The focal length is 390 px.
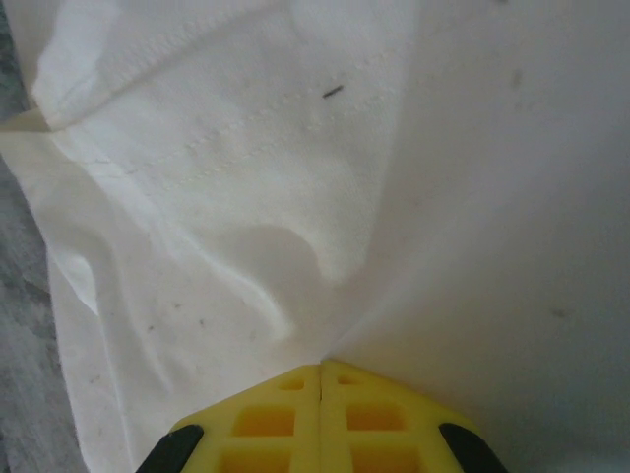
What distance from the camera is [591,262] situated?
67mm

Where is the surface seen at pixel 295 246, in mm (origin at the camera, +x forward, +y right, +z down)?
(103, -6, 3)

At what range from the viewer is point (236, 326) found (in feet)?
0.384

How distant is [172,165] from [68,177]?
0.262ft

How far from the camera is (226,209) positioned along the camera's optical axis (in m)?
0.113

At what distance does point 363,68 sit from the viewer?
0.277 ft

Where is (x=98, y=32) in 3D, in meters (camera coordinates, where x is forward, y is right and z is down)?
(0.147, -0.084, -0.079)

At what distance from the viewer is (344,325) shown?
0.323 feet

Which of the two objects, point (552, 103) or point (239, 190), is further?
point (239, 190)

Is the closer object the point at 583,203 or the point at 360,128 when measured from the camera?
the point at 583,203

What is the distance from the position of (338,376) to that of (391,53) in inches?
2.77

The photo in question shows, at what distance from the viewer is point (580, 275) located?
6.9 centimetres

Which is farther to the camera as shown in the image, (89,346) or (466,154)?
(89,346)

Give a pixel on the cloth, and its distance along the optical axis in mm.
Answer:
(246,197), 109 mm

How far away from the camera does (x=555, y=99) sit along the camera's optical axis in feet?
0.217

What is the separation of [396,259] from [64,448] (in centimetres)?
37.2

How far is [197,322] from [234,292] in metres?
0.023

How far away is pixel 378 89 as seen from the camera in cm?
8.4
